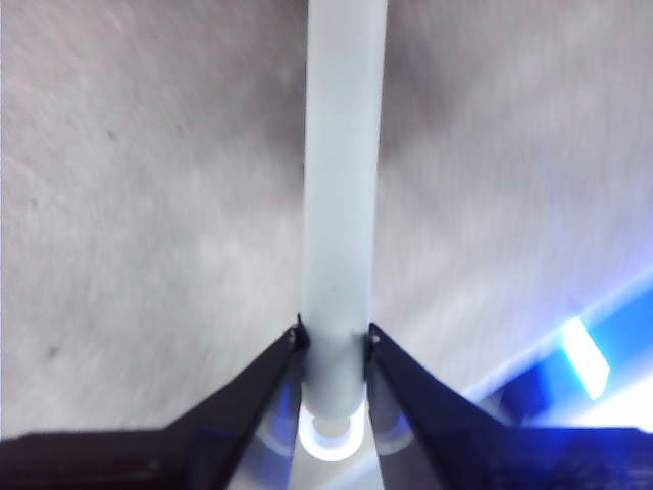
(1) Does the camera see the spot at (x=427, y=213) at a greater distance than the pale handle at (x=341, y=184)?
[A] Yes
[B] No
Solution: A
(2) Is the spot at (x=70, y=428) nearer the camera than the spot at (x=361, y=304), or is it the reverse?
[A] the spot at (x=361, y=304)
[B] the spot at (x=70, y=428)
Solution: A
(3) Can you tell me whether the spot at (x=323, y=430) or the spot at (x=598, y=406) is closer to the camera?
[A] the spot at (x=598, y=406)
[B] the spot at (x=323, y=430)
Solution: B
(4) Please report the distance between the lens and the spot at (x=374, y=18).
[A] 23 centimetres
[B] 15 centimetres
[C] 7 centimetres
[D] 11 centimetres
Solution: D
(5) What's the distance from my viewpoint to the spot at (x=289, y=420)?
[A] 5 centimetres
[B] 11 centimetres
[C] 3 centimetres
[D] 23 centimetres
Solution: B
